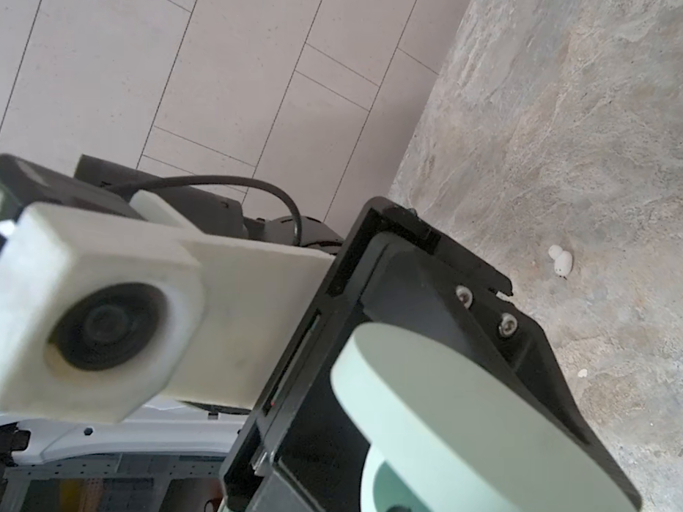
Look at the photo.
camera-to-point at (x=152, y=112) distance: 0.679 meters
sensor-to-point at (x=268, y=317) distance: 0.157 meters
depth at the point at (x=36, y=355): 0.099 meters
